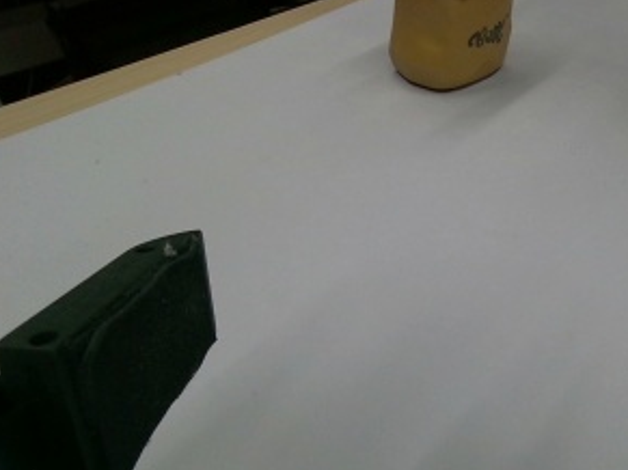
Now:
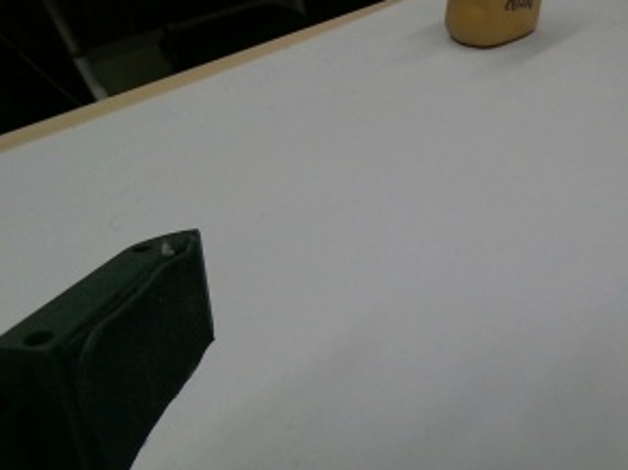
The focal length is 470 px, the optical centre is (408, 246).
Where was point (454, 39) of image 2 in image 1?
[402, 76]
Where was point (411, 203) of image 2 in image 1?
[347, 396]
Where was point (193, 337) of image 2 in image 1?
on the gripper
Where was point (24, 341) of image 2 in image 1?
on the gripper
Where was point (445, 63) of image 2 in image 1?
[392, 113]
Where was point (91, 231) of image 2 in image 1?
out of view
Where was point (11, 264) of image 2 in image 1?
out of view
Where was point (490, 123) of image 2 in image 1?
[458, 227]
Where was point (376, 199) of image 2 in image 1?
[293, 384]
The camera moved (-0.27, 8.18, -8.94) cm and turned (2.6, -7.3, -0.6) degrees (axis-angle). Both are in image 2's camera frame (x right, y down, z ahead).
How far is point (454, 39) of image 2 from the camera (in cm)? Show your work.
In image 1: (402, 76)
Lens distortion: small
With the camera's turn undone = (402, 76) rotated by (-2.6, 7.3, 0.6) degrees = (463, 99)
Shift in y = 99 - 39 = 60 px
Pixels from centre = 99 - 246 = -147 px
Depth = (focal length * move down - pixels from centre * move ahead) / shift = (470 * 8.18 - (-147) * (-8.94)) / 60 = (3844.6 - 1314.18) / 60 = 2530.42 / 60 = 42.2 cm
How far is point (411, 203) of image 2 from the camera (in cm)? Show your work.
In image 1: (347, 396)
Lens distortion: small
With the camera's turn undone = (347, 396) rotated by (-2.6, 7.3, 0.6) degrees = (405, 418)
Shift in y = 418 - 203 = 215 px
Pixels from centre = 418 - 246 = 172 px
Depth = (focal length * move down - pixels from centre * move ahead) / shift = (470 * 8.18 - 172 * (-8.94)) / 215 = (3844.6 - (-1537.68)) / 215 = 5382.28 / 215 = 25.0 cm
